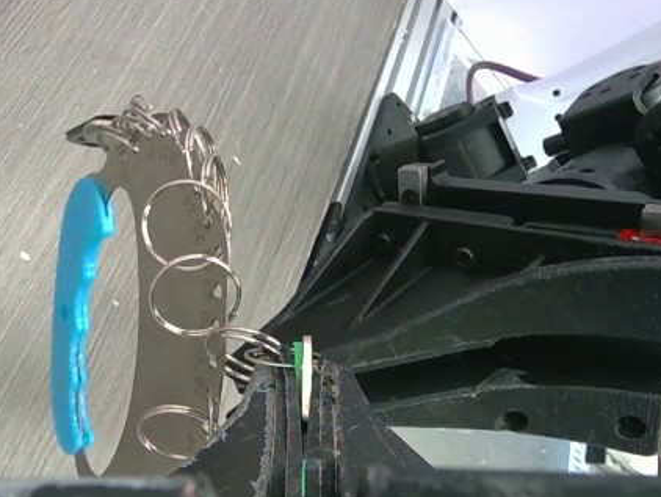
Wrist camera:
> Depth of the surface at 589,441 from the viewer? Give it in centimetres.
17.7 centimetres.
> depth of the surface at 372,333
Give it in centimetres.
16.5 centimetres.
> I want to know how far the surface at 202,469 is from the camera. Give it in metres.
0.080 metres.
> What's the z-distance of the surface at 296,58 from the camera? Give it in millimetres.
572 millimetres.
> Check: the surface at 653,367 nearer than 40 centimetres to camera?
Yep.
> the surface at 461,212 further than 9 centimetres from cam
Yep.
